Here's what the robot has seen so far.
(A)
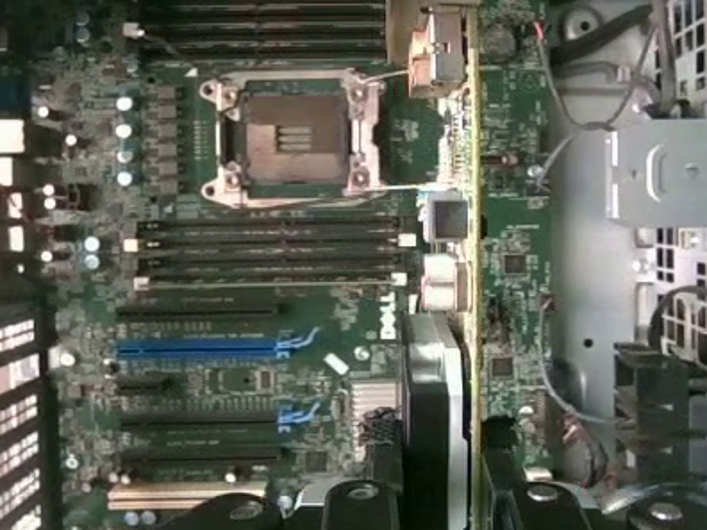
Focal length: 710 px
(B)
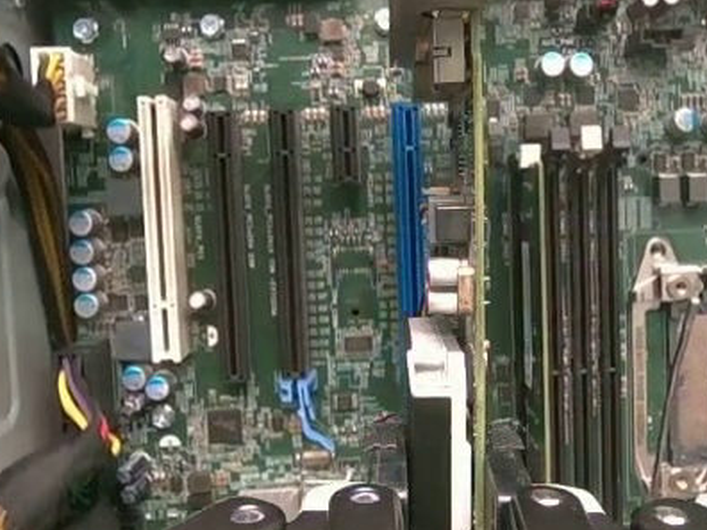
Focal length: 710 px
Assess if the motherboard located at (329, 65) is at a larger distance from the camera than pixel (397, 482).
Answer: Yes
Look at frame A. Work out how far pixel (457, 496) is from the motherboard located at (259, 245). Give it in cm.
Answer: Approximately 27.7 cm
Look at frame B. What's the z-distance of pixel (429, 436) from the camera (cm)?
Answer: Approximately 12.7 cm
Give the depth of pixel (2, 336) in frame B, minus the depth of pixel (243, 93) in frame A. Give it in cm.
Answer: -17.4 cm
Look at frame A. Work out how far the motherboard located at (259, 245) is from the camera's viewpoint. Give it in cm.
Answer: Approximately 39.5 cm
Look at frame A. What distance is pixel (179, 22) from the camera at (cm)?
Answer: Approximately 38.9 cm
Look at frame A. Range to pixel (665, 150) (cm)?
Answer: Approximately 30.6 cm
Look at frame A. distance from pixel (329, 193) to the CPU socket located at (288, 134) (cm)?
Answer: Approximately 4.0 cm
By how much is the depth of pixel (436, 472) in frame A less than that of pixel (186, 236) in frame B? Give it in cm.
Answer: 10.8 cm
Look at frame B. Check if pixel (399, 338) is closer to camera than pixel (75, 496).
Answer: No
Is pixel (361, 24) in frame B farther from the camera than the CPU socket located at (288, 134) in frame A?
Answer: No
